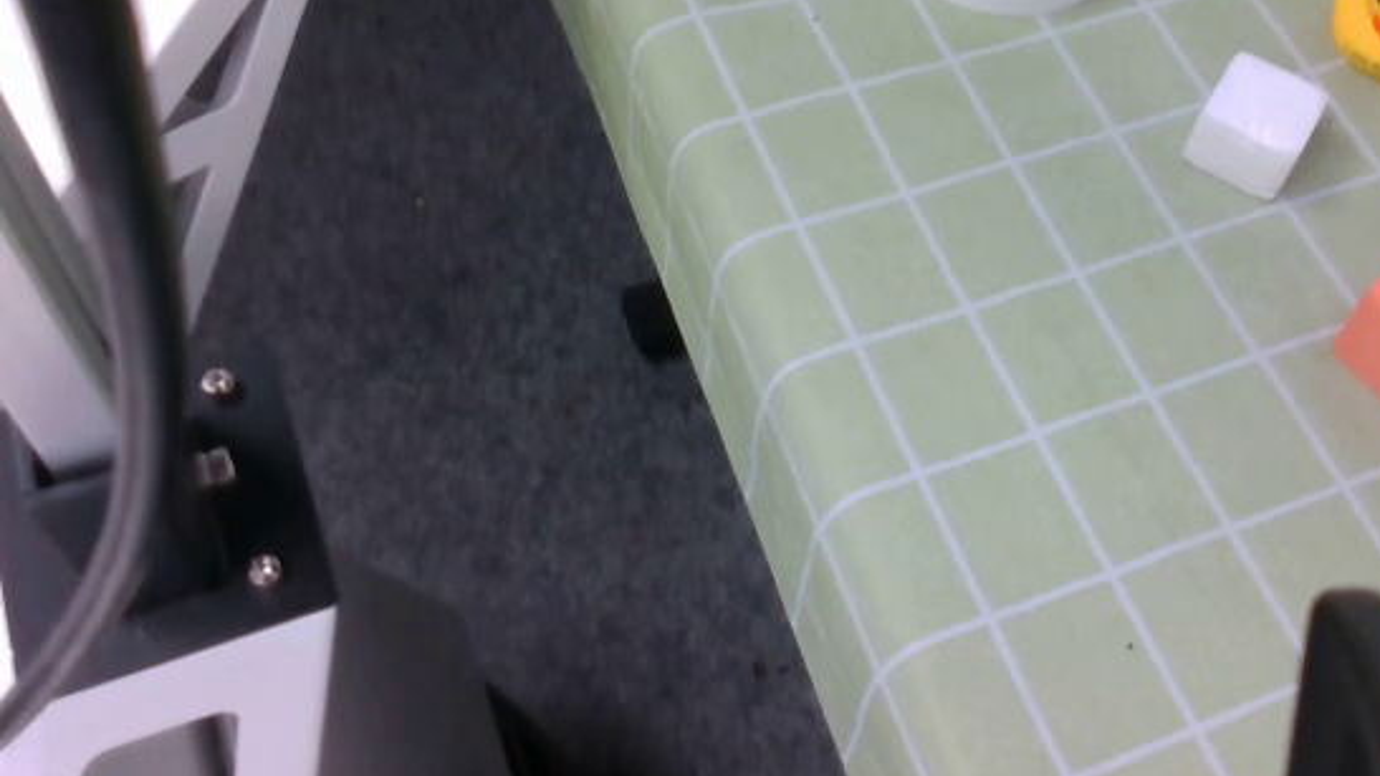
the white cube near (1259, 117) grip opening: 34 millimeters
